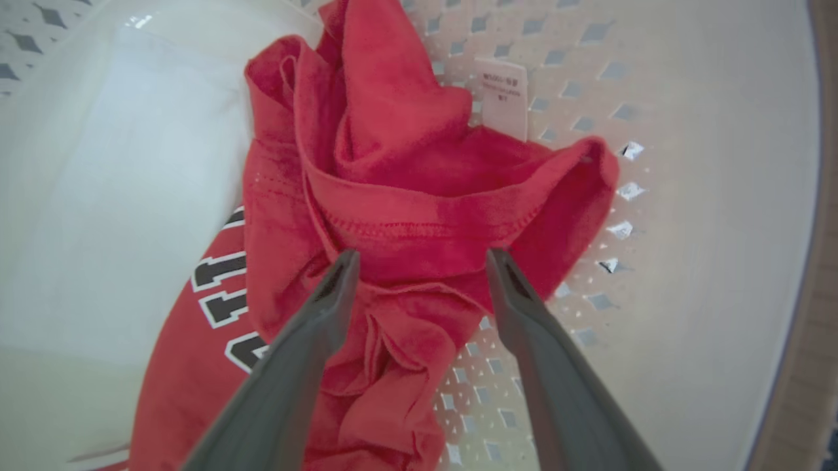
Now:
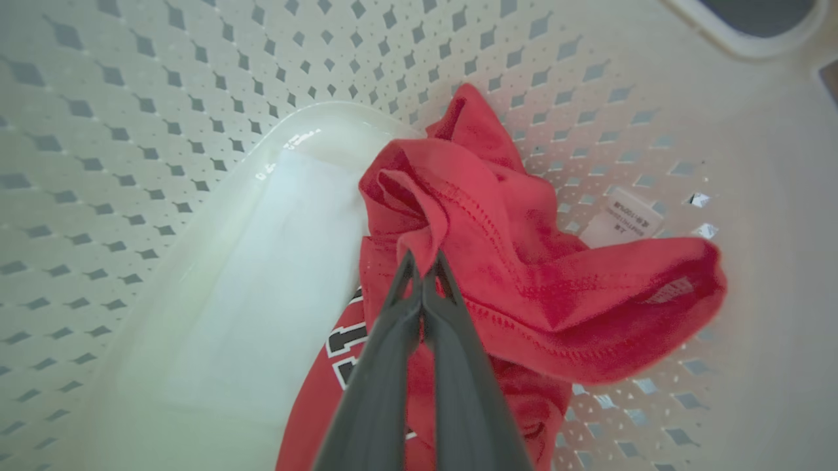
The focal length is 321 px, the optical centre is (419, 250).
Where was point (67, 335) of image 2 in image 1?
out of view
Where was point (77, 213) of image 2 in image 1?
out of view
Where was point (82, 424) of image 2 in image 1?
out of view
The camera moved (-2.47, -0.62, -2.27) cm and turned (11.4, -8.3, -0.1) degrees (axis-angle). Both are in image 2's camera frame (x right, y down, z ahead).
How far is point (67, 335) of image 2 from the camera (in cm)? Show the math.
In image 1: out of view, so can't triangulate
Depth ≈ 12.1 cm
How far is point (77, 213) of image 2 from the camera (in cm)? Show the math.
In image 1: out of view, so can't triangulate
Depth ≈ 11.5 cm
